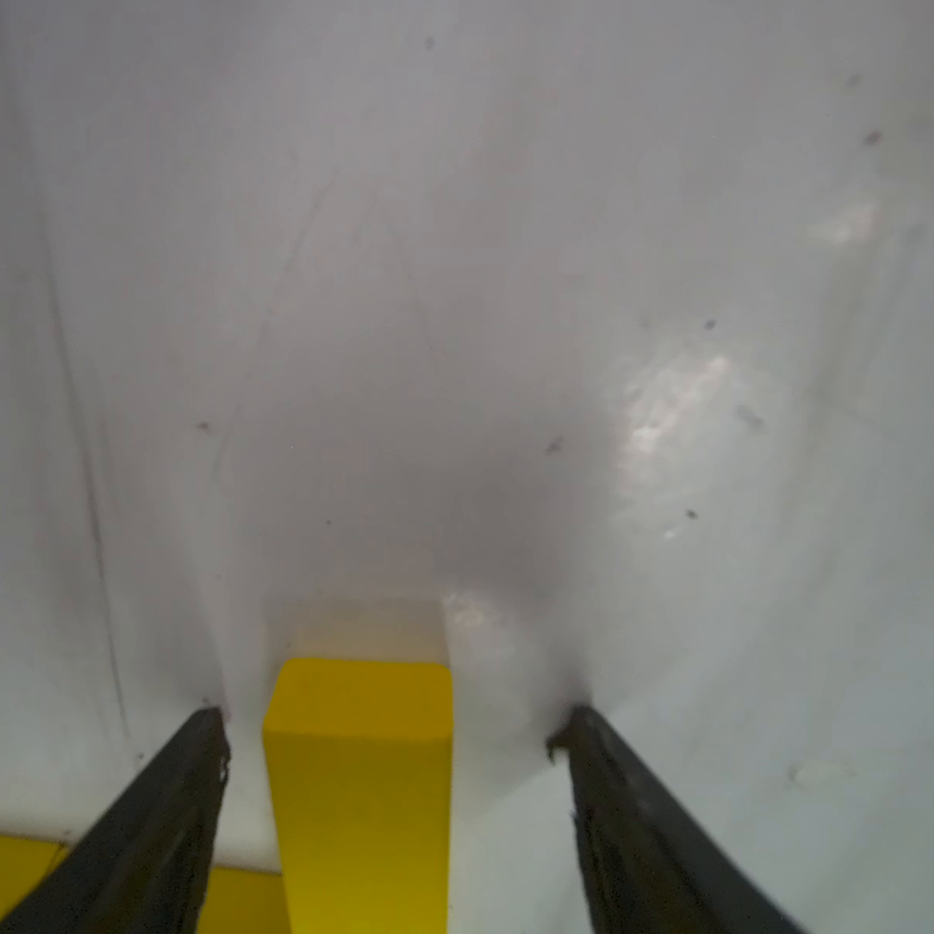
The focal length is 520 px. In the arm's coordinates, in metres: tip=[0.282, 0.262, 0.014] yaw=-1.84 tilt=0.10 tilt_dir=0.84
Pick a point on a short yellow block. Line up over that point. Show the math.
Short yellow block: at (361, 769)
Spot straight below the gripper: (394, 746)
Gap right in the image: about -0.003 m
Gap up in the image: about 0.013 m, ignoring height (the point only appears below the landing spot because of the viewpoint)
Image right, in the arm's axes = (cos(yaw), sin(yaw)) = (cos(-1.84), sin(-1.84)) = (-0.266, -0.964)
Image up, in the arm's axes = (-sin(yaw), cos(yaw)) = (0.964, -0.266)
Move = gap right * image right + gap up * image up = -0.003 * (-0.266, -0.964) + 0.013 * (0.964, -0.266) = (0.013, -0.001) m
Target = tip + move = (0.282, 0.262) + (0.013, -0.001) = (0.295, 0.261) m
Distance to move = sqrt(0.013^2 + (-0.001)^2) = 0.013 m
Lined up to begin with (within 0.02 m)? 0.013 < 0.02, so yes
